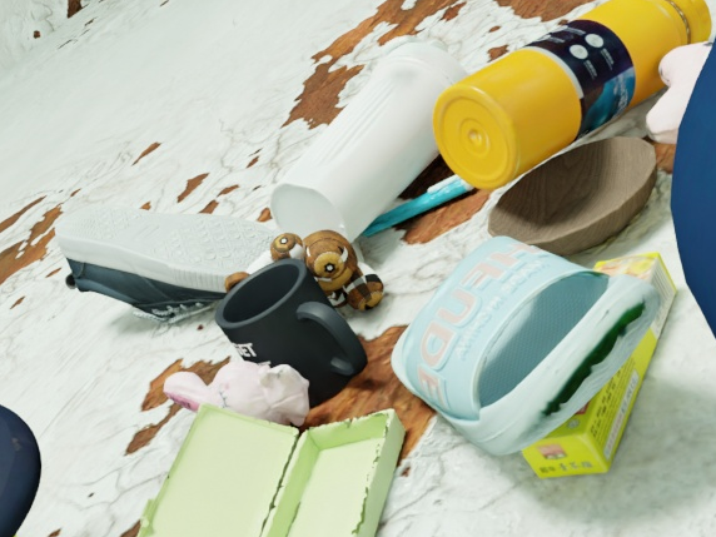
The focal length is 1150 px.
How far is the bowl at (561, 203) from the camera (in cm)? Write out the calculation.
Edge pixels: (489, 233), (654, 151)
Physical span across the view ≈ 12.1 cm
Span in pixels = √((654 - 489)² + (233 - 151)²) = 184 px
Distance = focal length · physical span / span in pixels = 1150 · 12.1 / 184 = 75.6 cm
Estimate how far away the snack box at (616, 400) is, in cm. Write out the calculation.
Edge pixels: (646, 252), (559, 477)
Physical span across the view ≈ 12.9 cm
Span in pixels = √((646 - 559)² + (477 - 252)²) = 241 px
Distance = focal length · physical span / span in pixels = 1150 · 12.9 / 241 = 61.6 cm
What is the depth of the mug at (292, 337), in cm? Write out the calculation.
Edge pixels: (249, 275), (335, 395)
Physical span across the view ≈ 9.8 cm
Span in pixels = √((335 - 249)² + (395 - 275)²) = 148 px
Distance = focal length · physical span / span in pixels = 1150 · 9.8 / 148 = 76.1 cm
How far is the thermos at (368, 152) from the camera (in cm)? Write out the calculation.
Edge pixels: (451, 55), (300, 237)
Physical span across the view ≈ 19.1 cm
Span in pixels = √((451 - 300)² + (237 - 55)²) = 236 px
Distance = focal length · physical span / span in pixels = 1150 · 19.1 / 236 = 93.1 cm
